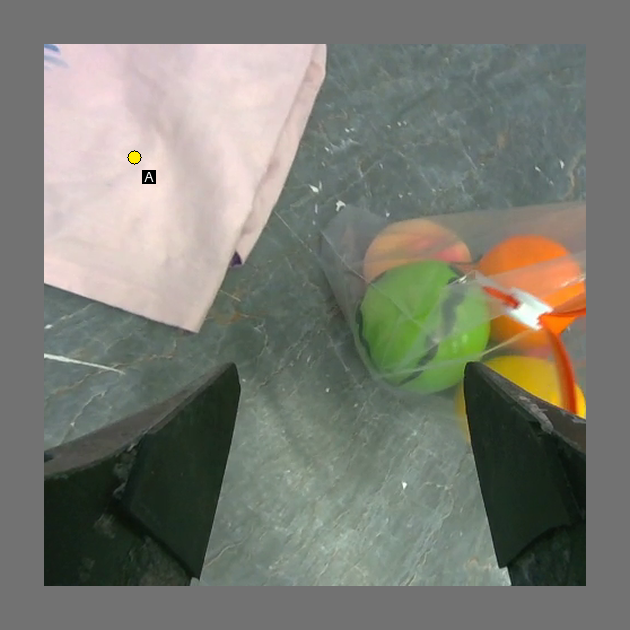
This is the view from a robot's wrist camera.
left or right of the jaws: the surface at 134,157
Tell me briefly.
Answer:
Should be left.
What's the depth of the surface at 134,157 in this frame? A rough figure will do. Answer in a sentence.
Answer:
It's about 0.29 meters away.
